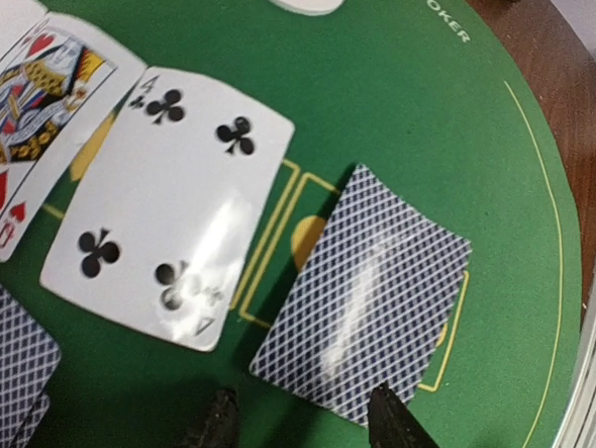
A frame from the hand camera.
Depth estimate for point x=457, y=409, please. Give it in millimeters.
125
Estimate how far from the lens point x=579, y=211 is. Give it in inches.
7.9
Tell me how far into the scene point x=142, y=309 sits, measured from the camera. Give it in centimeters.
9.0
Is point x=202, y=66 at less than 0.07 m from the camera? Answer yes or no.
No
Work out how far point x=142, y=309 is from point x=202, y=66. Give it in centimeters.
8.9
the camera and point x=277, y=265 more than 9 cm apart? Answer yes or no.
Yes
